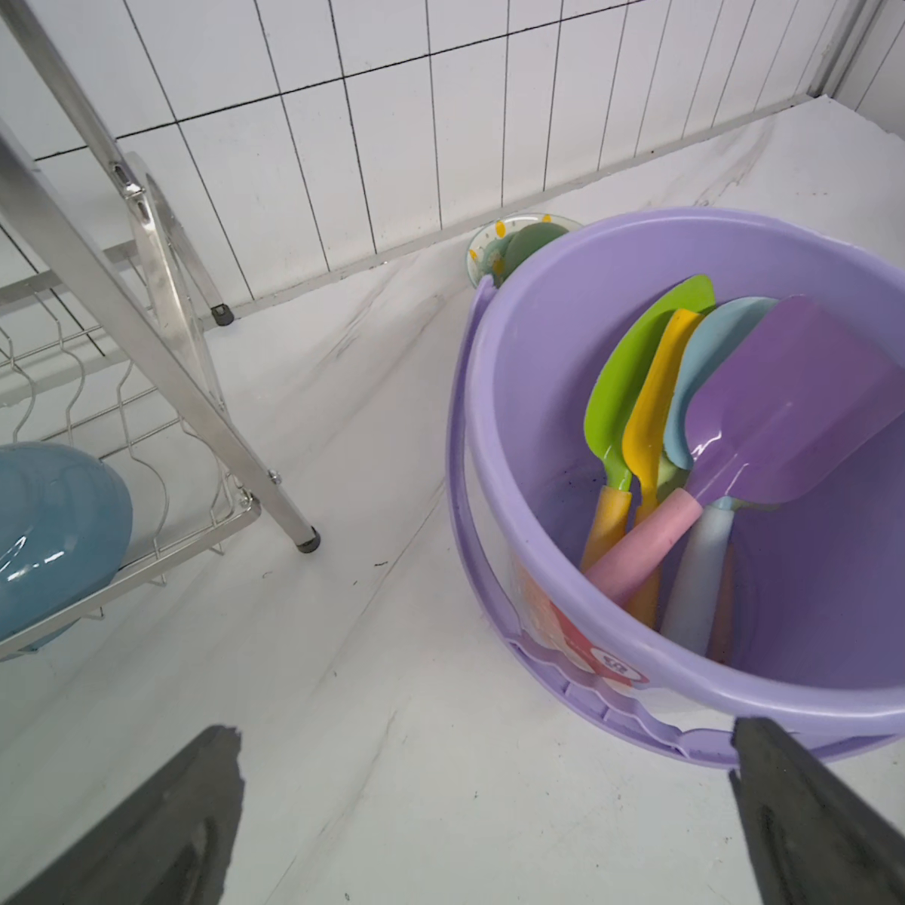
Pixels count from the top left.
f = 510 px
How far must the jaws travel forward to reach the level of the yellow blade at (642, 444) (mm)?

176 mm

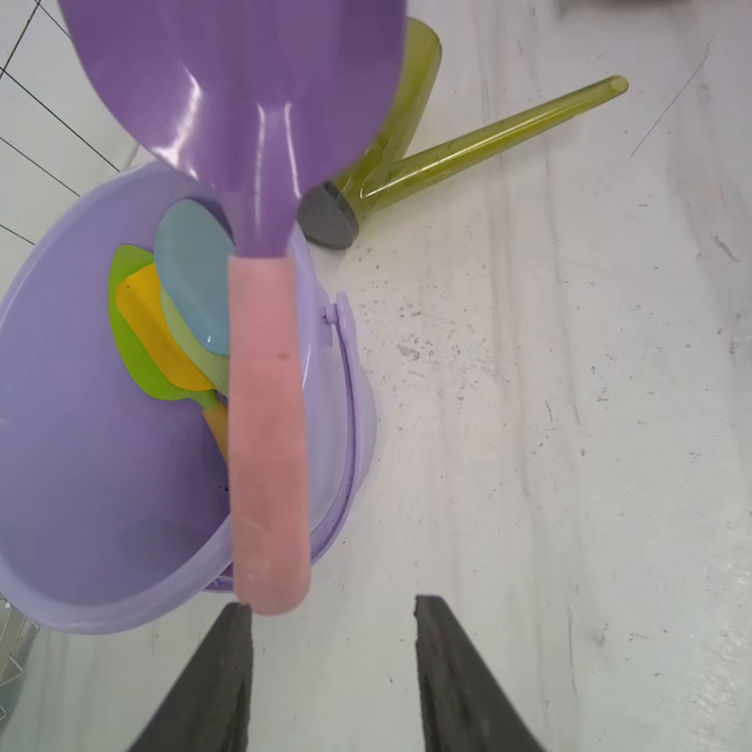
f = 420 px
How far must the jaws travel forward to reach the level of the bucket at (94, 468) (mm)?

138 mm

